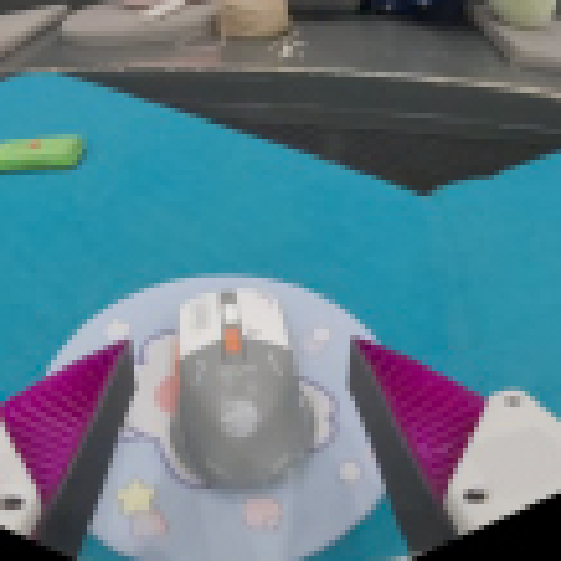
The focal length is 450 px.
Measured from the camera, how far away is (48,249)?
33.3cm

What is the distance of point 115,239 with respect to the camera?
0.35 meters

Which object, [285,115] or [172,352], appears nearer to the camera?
[172,352]

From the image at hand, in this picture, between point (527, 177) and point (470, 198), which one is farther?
point (527, 177)

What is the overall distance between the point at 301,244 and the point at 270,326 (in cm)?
11.5

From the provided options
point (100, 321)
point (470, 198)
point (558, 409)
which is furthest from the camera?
point (470, 198)

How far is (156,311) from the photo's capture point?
28.9cm

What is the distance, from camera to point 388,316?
0.29 meters

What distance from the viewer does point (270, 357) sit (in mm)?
223

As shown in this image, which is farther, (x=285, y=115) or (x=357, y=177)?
(x=285, y=115)

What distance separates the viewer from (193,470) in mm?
207

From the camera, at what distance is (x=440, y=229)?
356mm

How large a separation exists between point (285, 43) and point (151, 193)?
53.0cm

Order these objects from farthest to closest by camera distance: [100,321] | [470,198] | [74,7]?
[74,7]
[470,198]
[100,321]

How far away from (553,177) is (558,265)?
15.5cm

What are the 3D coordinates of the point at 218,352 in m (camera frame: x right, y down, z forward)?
(-0.030, 0.037, 0.223)

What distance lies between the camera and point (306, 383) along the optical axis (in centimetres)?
25.4

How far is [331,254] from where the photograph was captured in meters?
0.34

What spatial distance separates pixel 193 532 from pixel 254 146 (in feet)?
1.27

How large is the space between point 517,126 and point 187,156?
0.55 metres

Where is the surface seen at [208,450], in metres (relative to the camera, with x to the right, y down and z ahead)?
(-0.030, 0.079, 0.193)

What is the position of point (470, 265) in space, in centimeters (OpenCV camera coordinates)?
(14.5, -0.6, 32.3)

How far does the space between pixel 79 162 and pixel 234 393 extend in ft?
1.14
